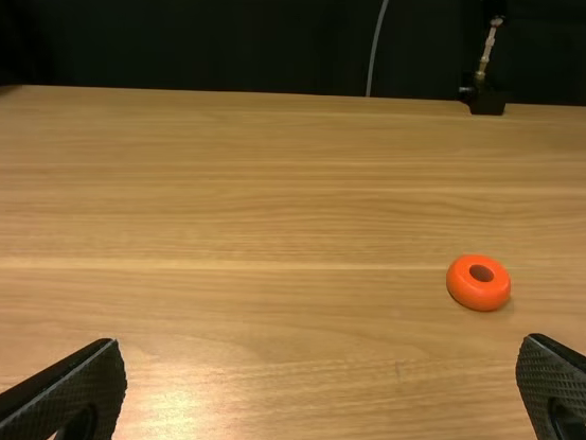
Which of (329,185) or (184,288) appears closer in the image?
(184,288)

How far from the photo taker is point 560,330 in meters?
0.269

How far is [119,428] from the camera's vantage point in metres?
0.215

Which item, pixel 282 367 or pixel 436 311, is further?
pixel 436 311

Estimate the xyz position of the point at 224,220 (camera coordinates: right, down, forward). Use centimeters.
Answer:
(-5.8, 0.0, 35.5)

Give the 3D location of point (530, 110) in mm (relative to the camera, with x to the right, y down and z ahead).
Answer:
(342, -157, 573)

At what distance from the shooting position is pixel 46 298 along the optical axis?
0.927 ft

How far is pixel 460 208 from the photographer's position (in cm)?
37.7

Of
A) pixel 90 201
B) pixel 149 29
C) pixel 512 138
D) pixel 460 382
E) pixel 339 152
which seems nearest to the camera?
pixel 460 382

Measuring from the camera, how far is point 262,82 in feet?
2.196

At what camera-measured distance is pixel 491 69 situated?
2.227 ft

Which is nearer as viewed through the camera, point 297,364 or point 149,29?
point 297,364

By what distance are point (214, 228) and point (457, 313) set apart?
0.197 meters

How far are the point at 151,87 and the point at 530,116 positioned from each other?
1.887 feet

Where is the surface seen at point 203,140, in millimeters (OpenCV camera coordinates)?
(-99, -89, 468)

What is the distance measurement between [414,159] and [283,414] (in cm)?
31.5

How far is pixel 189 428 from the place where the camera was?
21.5cm

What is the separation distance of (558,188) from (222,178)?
0.343m

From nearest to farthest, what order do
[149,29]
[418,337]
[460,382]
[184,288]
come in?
[460,382]
[418,337]
[184,288]
[149,29]

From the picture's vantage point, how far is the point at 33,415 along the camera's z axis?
0.063m

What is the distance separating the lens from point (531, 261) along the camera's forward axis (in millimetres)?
322

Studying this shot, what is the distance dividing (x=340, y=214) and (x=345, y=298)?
0.097 meters

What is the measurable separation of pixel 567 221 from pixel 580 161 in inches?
5.53
